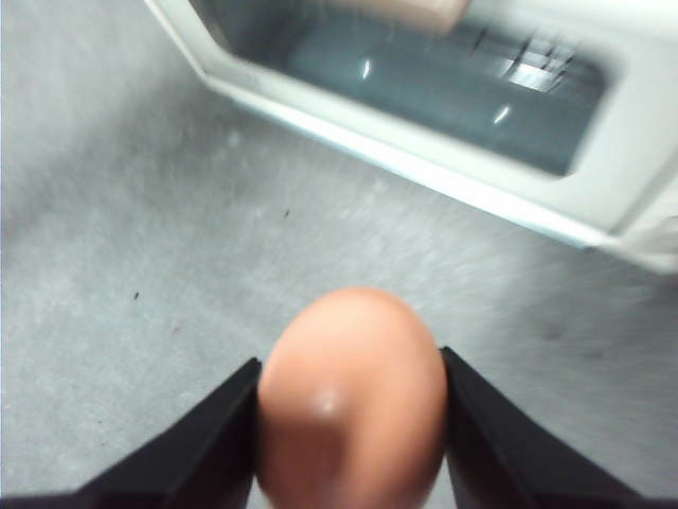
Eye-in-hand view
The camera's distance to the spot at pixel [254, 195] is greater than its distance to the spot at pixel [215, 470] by 266 mm.
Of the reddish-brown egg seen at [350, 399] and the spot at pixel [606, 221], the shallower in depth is the reddish-brown egg seen at [350, 399].
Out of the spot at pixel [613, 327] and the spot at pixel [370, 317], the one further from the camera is the spot at pixel [613, 327].
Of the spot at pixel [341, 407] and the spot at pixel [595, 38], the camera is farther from the spot at pixel [595, 38].
